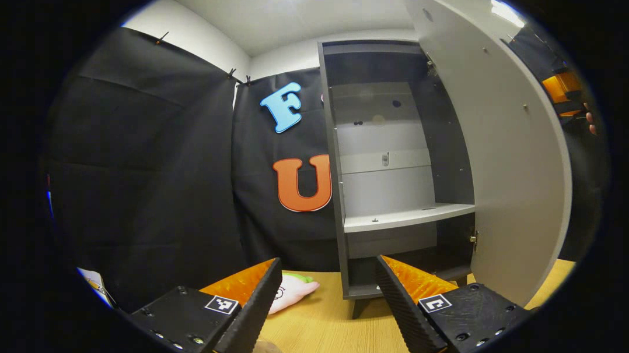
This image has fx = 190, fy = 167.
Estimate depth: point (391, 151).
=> about 0.649 m
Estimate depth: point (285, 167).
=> about 0.927 m
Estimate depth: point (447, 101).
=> about 0.399 m
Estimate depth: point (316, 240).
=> about 0.821 m
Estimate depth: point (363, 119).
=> about 0.685 m
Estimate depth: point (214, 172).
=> about 0.864 m
